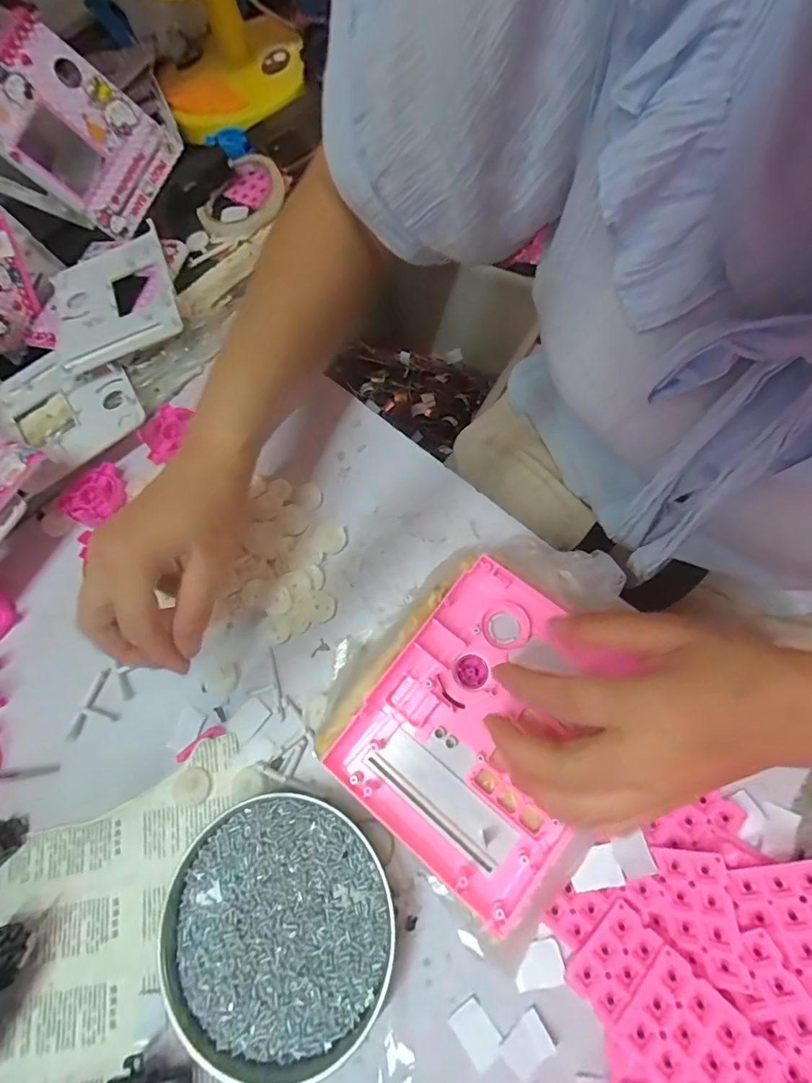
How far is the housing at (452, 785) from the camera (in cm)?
29.3
